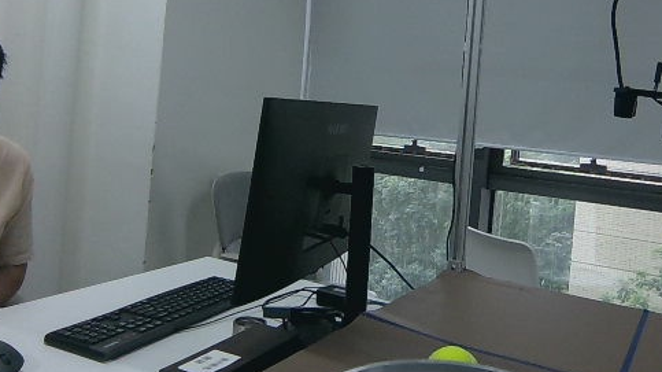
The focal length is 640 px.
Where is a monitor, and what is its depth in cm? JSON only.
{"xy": [309, 203], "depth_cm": 111.0}
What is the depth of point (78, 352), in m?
1.029
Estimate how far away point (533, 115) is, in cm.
250.9
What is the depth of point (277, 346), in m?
0.976
